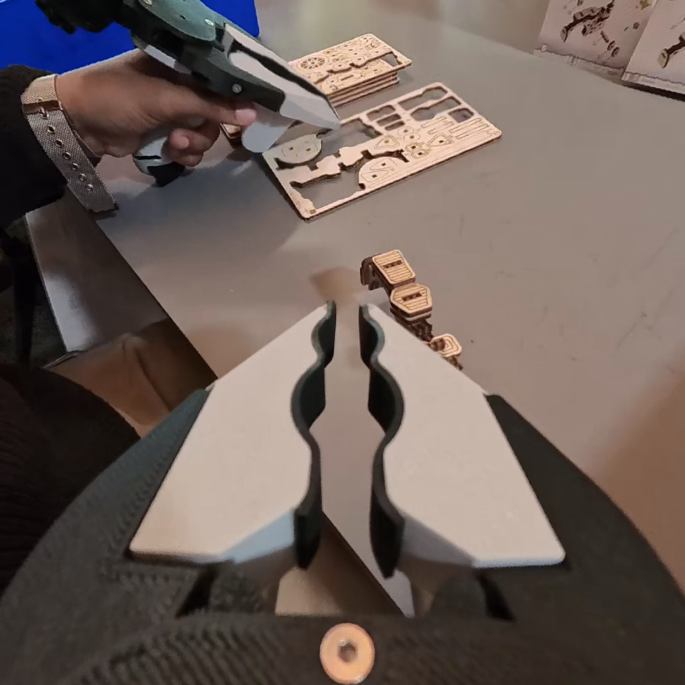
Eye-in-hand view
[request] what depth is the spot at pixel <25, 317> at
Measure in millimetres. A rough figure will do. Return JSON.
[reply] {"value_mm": 1196}
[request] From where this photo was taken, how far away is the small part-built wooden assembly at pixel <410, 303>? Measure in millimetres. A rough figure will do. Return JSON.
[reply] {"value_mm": 201}
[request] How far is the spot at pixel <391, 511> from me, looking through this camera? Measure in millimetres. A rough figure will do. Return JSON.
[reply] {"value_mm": 71}
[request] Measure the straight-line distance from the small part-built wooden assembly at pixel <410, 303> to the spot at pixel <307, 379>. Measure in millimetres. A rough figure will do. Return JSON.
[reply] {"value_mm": 112}
